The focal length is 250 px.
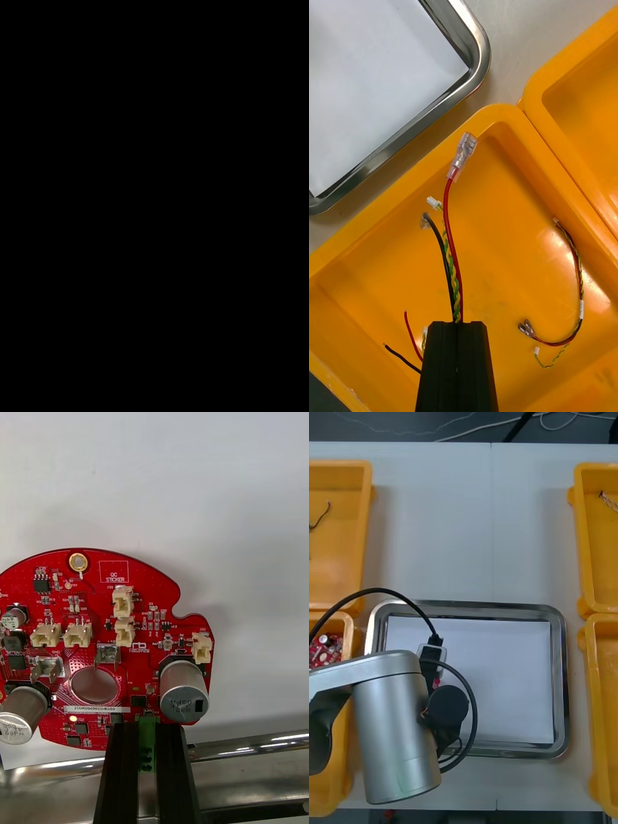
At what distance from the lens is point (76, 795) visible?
0.127 m

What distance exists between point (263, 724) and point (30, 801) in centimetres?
12.8

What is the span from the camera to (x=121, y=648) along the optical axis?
9.7cm

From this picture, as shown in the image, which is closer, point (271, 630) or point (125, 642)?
point (125, 642)

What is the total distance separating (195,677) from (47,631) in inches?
2.19

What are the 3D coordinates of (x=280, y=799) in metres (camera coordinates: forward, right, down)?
(0.113, 0.060, 0.085)

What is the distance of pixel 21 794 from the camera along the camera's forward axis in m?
0.131

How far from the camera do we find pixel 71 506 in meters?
0.095

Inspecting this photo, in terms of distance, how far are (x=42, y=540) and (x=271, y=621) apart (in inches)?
4.08

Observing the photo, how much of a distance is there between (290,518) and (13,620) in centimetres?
11.1

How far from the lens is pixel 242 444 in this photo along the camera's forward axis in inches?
3.52

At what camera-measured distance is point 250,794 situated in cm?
11.6

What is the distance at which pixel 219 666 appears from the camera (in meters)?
0.121

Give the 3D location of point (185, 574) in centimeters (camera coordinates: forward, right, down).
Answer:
(10.5, 1.5, -1.5)

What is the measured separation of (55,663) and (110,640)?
2.4 centimetres

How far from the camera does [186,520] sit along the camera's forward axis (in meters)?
0.098

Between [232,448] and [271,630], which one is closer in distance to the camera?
[232,448]

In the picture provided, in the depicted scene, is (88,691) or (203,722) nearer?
(88,691)

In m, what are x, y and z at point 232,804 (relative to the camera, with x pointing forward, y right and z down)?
(0.114, 0.038, 0.088)

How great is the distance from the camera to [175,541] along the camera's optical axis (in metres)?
0.101

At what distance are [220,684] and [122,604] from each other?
6.8cm
